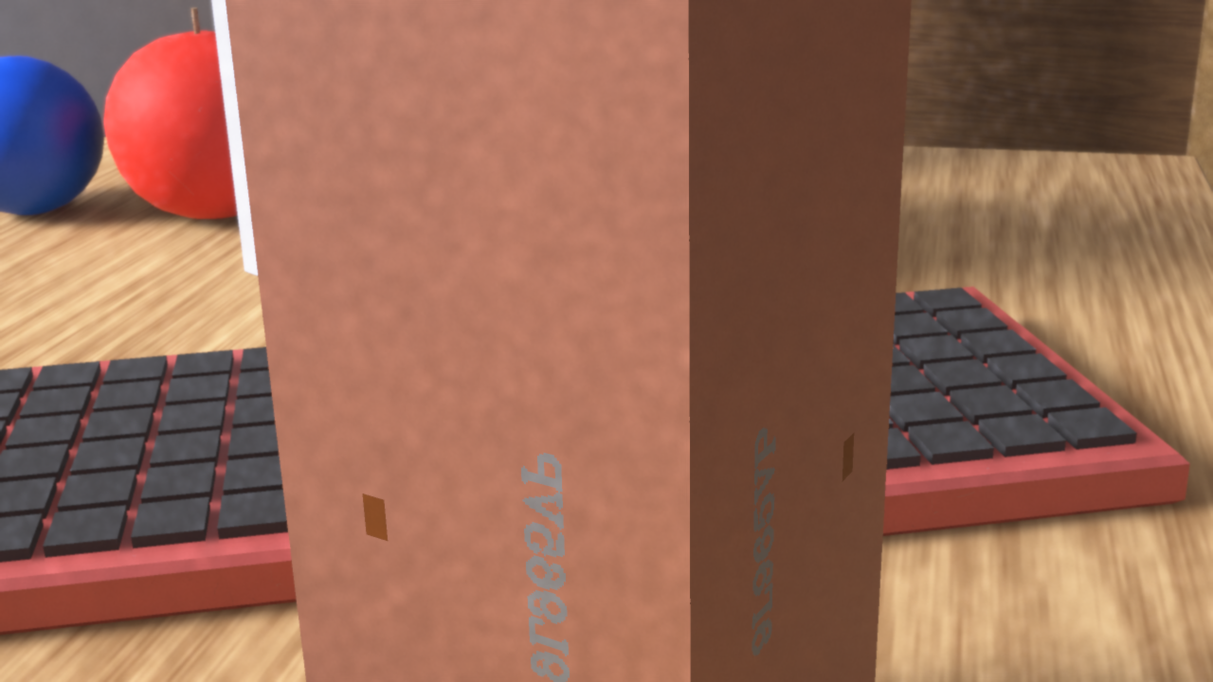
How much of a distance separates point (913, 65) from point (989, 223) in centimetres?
240.6

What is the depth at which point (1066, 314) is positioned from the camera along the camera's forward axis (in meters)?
0.491

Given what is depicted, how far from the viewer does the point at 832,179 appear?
7.78 inches

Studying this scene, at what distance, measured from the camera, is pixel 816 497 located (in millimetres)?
214

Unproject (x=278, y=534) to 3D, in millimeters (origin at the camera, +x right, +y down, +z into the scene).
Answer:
(-75, 44, 335)

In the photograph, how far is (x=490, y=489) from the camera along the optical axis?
0.194m

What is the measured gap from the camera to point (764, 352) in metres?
0.188

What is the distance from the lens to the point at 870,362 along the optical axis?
223 millimetres

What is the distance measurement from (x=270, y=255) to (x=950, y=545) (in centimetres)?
20.6

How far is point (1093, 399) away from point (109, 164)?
0.498 meters

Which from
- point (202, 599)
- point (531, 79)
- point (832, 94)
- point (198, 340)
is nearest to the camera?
point (531, 79)

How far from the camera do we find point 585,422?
18.2 centimetres

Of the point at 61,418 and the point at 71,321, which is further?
the point at 71,321

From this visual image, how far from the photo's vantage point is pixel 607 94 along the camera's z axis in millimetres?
164

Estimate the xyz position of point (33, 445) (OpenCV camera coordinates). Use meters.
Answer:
(-0.148, 0.027, 0.377)

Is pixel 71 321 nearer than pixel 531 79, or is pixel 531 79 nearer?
pixel 531 79

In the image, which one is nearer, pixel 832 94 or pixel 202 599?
pixel 832 94

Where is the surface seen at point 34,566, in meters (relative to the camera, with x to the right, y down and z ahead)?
(-0.127, 0.050, 0.324)

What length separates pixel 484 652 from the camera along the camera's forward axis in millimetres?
206

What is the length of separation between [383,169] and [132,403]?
239 mm

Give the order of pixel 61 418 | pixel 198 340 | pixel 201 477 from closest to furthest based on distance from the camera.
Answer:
pixel 201 477, pixel 61 418, pixel 198 340

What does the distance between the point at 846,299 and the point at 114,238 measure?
17.82 inches

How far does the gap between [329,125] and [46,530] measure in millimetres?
192
